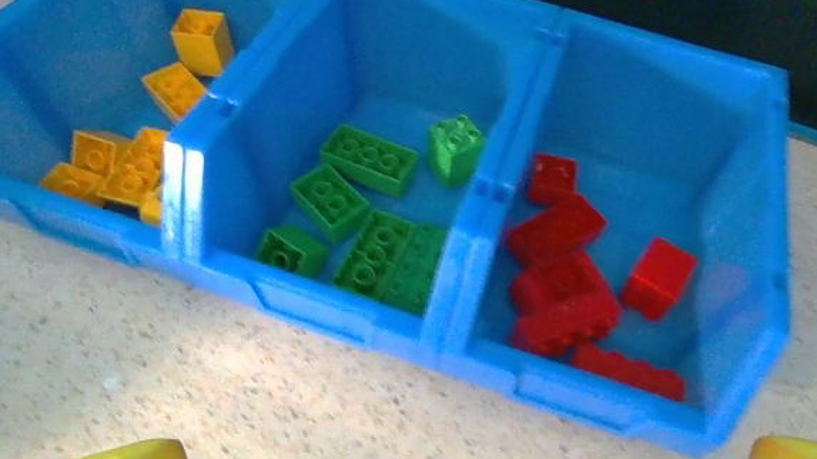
<question>One of the legos width? Answer in a sentence.</question>
<answer>Width-wise, one of the legos comes in at 38 mm.</answer>
<question>I'd like to know the distance between the red bricks at (571, 230) and the yellow-orange bricks at (126, 164). Answer in a sentence.</question>
<answer>Going straight from the red bricks at (571, 230) to the yellow-orange bricks at (126, 164) covers 307 mm.</answer>
<question>Range to the yellow-orange bricks at (126, 164)? Answer in a sentence.</question>
<answer>From where the picture was taken, the yellow-orange bricks at (126, 164) are about 379 mm away.</answer>
<question>Tell me how far into the scene the green bricks at (328, 198) sits, measured from the camera. Answer in a sentence.</question>
<answer>The estimated depth of the green bricks at (328, 198) from the camera is 379 mm.</answer>
<question>Which has more distance from the camera: the red bricks at (571, 230) or the blue tray? Answer in a sentence.</question>
<answer>In this photo, of the blue tray and the red bricks at (571, 230), the more distant one is the red bricks.</answer>
<question>Quick check: how far is the blue tray at (613, 405) from the green bricks at (328, 198)? Answer in a sentence.</question>
<answer>The blue tray and the green bricks at (328, 198) are 224 mm apart.</answer>
